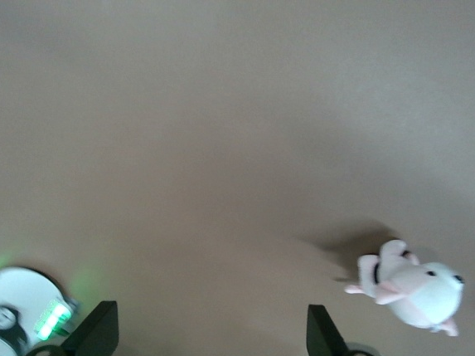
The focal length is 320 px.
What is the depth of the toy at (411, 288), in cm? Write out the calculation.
Actual span ≈ 10.9 cm
Opposite edges: (397, 316), (425, 263)
Span in the image = √((425 − 397)² + (316 − 263)²) = 60 px
Depth = focal length × actual span ÷ span in the image = 320 × 10.9 ÷ 60 = 58.1 cm
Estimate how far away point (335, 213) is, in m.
0.571
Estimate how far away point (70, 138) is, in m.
0.512
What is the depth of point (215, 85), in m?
0.470
